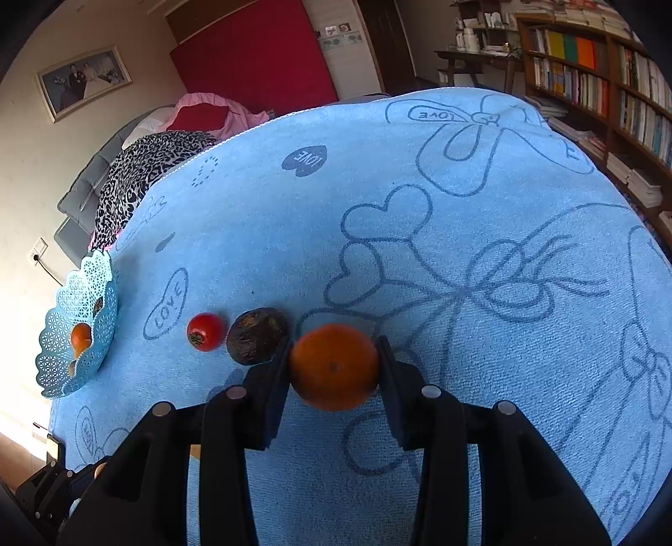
- Point [213, 114] is further than the round orange @ [334, 366] by how much? In cm, please.
- 144.8 cm
- How distant is the round orange @ [334, 366] from point [275, 129]? In cm, please.
- 40.9 cm
- What depth would a depth sensor at the camera report for point [511, 261]? In cm, please.
- 14.1 cm
- Of point [359, 400] and point [466, 169], which is a longer way from the camera?
- point [466, 169]
- what is distance of point [427, 270] to the camera
In cm, please.
- 15.8 cm
- How far is point [526, 287] from where the picture was taken? In cm, please.
- 12.8 cm
- Distance of point [275, 129] from camera < 61 cm?
- yep
